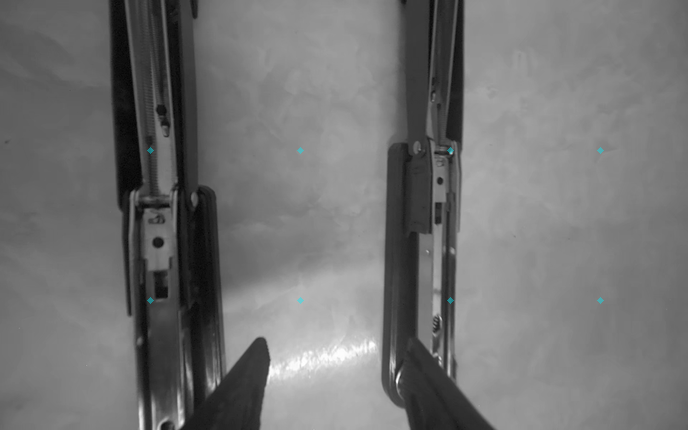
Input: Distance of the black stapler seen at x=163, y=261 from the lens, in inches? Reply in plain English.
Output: The black stapler seen at x=163, y=261 sits about 3.7 inches away.
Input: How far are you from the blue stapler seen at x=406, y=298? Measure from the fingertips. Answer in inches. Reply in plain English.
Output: 2.5 inches in a straight line.
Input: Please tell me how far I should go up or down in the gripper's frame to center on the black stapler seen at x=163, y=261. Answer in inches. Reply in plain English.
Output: That's 1.2 inches up, gripper frame.
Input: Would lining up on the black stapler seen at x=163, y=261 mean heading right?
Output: no
